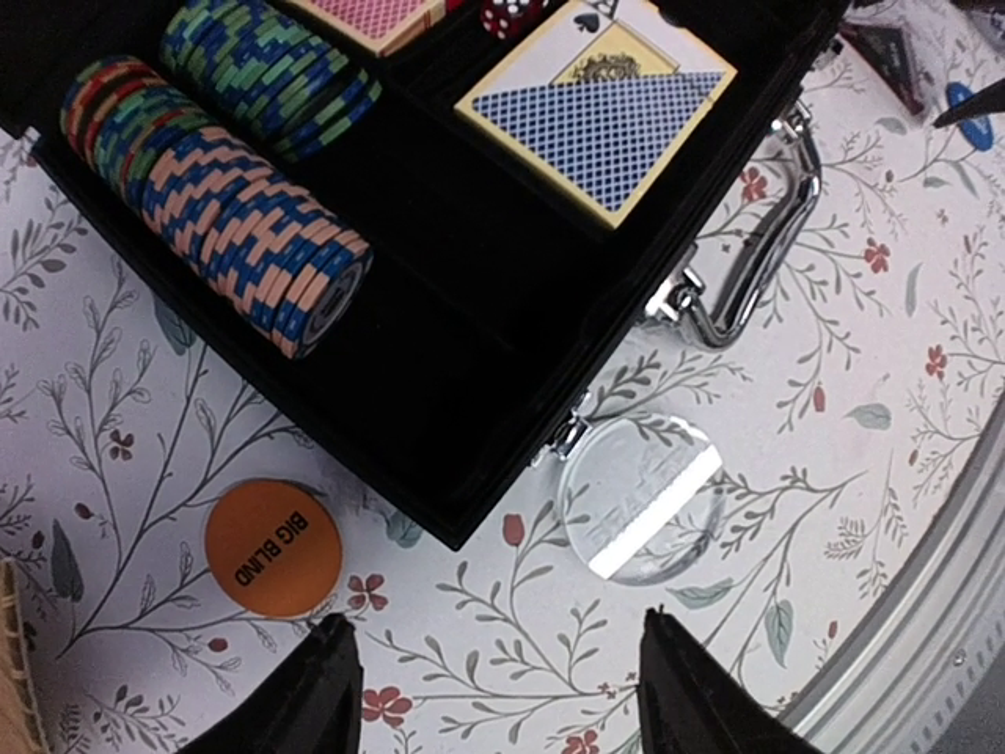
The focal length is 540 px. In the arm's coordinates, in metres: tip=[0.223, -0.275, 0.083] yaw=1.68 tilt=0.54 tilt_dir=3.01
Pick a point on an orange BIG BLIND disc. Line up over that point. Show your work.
Orange BIG BLIND disc: at (274, 542)
Where the gripper would land: (466, 543)
Offset right in the image ≈ -0.064 m
Offset up in the image ≈ 0.000 m
Image right, in the arm's axes = (cos(yaw), sin(yaw)) = (cos(1.68), sin(1.68)) = (-0.109, 0.994)
Image up, in the arm's axes = (-sin(yaw), cos(yaw)) = (-0.994, -0.109)
Move = offset right * image right + offset up * image up = -0.064 * (-0.109, 0.994) + 0.000 * (-0.994, -0.109) = (0.007, -0.064) m
Target = tip + move = (0.223, -0.275) + (0.007, -0.064) = (0.230, -0.339) m
Distance to move = sqrt(0.007^2 + (-0.064)^2) = 0.064 m
Lined up before the move (within 0.02 m)? 0.064 >= 0.02, so no
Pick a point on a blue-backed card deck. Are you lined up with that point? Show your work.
Blue-backed card deck: at (599, 98)
Where the gripper would land: (466, 543)
Offset right in the image ≈ 0.041 m
Offset up in the image ≈ 0.145 m
Image right, in the arm's axes = (cos(yaw), sin(yaw)) = (cos(1.68), sin(1.68)) = (-0.109, 0.994)
Image up, in the arm's axes = (-sin(yaw), cos(yaw)) = (-0.994, -0.109)
Move = offset right * image right + offset up * image up = 0.041 * (-0.109, 0.994) + 0.145 * (-0.994, -0.109) = (-0.149, 0.025) m
Target = tip + move = (0.223, -0.275) + (-0.149, 0.025) = (0.074, -0.250) m
Distance to move = sqrt((-0.149)^2 + 0.025^2) = 0.151 m
Lined up (within 0.02 m)? 0.151 >= 0.02, so no
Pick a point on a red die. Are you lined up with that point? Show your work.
Red die: at (507, 19)
Where the gripper would land: (466, 543)
Offset right in the image ≈ 0.012 m
Offset up in the image ≈ 0.184 m
Image right, in the arm's axes = (cos(yaw), sin(yaw)) = (cos(1.68), sin(1.68)) = (-0.109, 0.994)
Image up, in the arm's axes = (-sin(yaw), cos(yaw)) = (-0.994, -0.109)
Move = offset right * image right + offset up * image up = 0.012 * (-0.109, 0.994) + 0.184 * (-0.994, -0.109) = (-0.184, -0.008) m
Target = tip + move = (0.223, -0.275) + (-0.184, -0.008) = (0.039, -0.283) m
Distance to move = sqrt((-0.184)^2 + (-0.008)^2) = 0.184 m
Lined up (within 0.02 m)? 0.184 >= 0.02, so no
